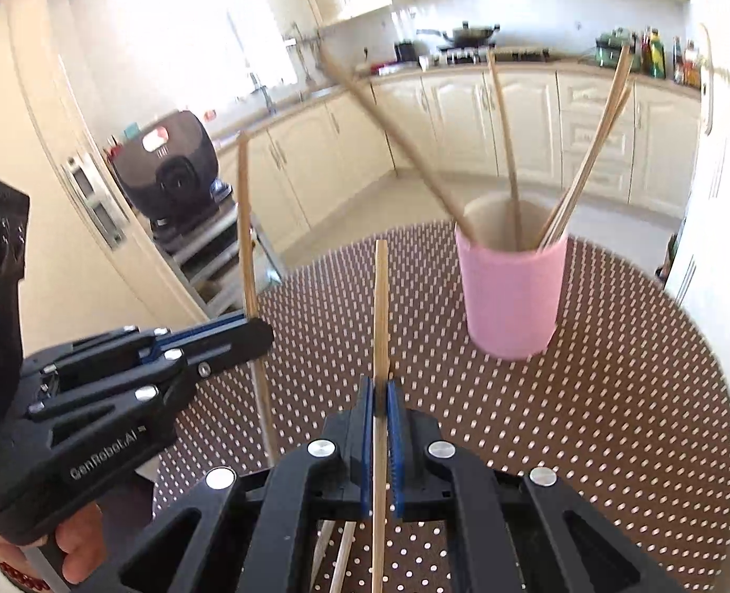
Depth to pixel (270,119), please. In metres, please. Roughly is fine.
1.46 m
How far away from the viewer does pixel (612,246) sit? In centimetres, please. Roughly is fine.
116 cm
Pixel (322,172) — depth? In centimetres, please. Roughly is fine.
181 cm
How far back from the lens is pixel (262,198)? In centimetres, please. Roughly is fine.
157 cm
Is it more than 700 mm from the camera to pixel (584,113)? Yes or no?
Yes
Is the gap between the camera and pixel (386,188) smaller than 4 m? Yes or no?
Yes
